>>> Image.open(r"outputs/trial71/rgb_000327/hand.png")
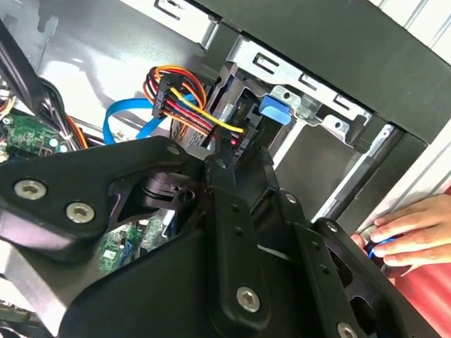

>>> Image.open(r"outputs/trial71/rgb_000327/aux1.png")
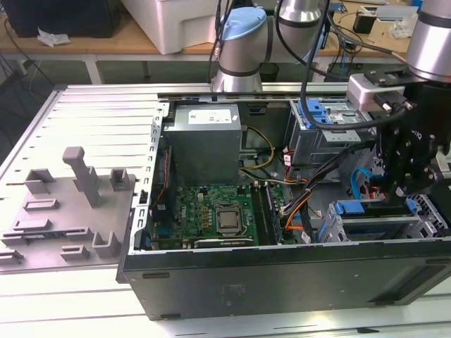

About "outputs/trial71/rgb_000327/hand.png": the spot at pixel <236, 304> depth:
6 cm
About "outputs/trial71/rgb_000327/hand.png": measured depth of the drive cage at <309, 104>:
16 cm
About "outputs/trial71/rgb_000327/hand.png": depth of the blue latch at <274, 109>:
15 cm
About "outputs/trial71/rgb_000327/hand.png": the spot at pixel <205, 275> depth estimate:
7 cm
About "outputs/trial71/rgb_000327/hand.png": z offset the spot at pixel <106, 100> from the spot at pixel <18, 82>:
13 cm
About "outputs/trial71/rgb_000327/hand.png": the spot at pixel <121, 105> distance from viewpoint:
18 cm
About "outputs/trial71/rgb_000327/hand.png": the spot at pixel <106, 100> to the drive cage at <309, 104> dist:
21 cm
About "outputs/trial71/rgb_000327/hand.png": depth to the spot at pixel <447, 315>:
50 cm
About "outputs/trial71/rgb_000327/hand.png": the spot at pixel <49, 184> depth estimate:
7 cm
